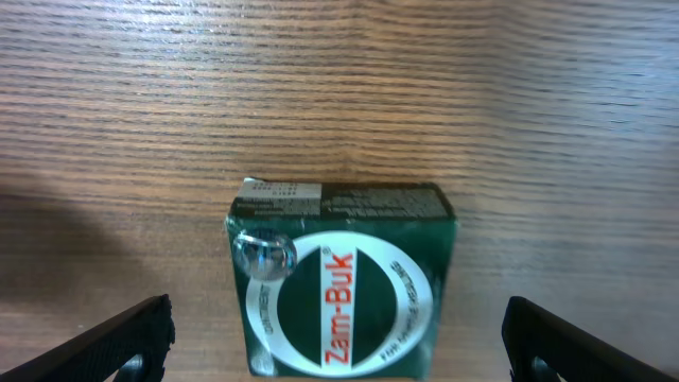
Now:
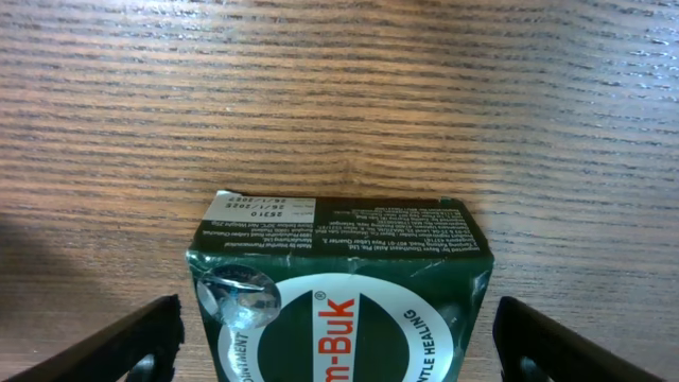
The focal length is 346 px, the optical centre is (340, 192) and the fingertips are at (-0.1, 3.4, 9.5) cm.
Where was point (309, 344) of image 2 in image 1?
[317, 294]
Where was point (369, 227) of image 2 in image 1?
[363, 201]
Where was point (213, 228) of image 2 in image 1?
[245, 202]
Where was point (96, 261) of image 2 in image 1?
[141, 241]
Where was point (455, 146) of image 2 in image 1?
[429, 140]
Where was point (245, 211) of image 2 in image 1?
[267, 191]
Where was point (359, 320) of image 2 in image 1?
[356, 272]
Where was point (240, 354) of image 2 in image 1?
[263, 305]
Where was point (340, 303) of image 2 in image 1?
[341, 257]
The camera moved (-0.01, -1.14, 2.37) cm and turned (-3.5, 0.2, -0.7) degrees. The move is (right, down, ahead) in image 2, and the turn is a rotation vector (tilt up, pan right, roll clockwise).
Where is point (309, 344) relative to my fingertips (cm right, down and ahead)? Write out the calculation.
Match in image 1: (317, 294)
Lens distortion: small
With the camera's turn undone = (317, 294) rotated by (3.5, -0.2, 0.7) degrees = (315, 271)
Parallax in y = 271 - 344 = -73 px
Pixels from centre = 271 - 192 = 79 px
Depth = (focal length × move down - pixels from centre × move ahead) / parallax = (346 × (-1.14) - 79 × 2.37) / (-73) = (-394.44 - 187.23) / (-73) = -581.67 / (-73) = 8.0 cm
Right of the camera = (x - centre x) × depth / focal length = (309 - 340) × 8.0 / 346 = -0.7 cm
Down from the camera = (y - centre y) × depth / focal length = (344 - 192) × 8.0 / 346 = 3.5 cm
Offset = (right, down, depth) - fingertips = (-0.7, 3.5, 8.0) - (-0.1, 3.4, 9.5) = (-0.6, 0.1, -1.5) cm
Would closing now pinch that exact spot? yes
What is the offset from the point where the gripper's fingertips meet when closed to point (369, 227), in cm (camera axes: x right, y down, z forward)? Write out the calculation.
Match in image 1: (363, 201)
Lens distortion: small
With the camera's turn undone = (363, 201) rotated by (3.5, -0.2, 0.7) degrees = (362, 180)
Parallax in y = 180 - 227 = -47 px
Pixels from centre = 180 - 192 = -12 px
Depth = (focal length × move down - pixels from centre × move ahead) / parallax = (346 × (-1.14) - (-12) × 2.37) / (-47) = (-394.44 - (-28.44)) / (-47) = -366 / (-47) = 7.8 cm
Right of the camera = (x - centre x) × depth / focal length = (369 - 340) × 7.8 / 346 = 0.7 cm
Down from the camera = (y - centre y) × depth / focal length = (227 - 192) × 7.8 / 346 = 0.8 cm
Offset = (right, down, depth) - fingertips = (0.7, 0.8, 7.8) - (-0.1, 3.4, 9.5) = (0.8, -2.6, -1.7) cm
Would closing now pinch that exact spot? no
